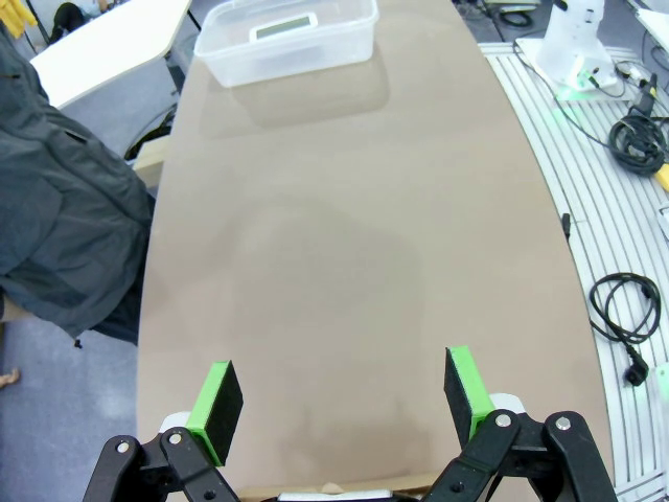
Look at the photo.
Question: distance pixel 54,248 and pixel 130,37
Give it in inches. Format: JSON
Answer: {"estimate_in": 32.3}

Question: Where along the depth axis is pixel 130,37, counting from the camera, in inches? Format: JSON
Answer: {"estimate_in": 36.2}

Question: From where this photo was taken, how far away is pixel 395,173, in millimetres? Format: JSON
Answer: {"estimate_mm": 524}

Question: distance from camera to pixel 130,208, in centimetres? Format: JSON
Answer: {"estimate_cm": 64.1}

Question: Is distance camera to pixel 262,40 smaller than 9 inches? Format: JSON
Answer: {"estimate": false}

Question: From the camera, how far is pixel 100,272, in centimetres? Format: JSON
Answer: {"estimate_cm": 57.9}

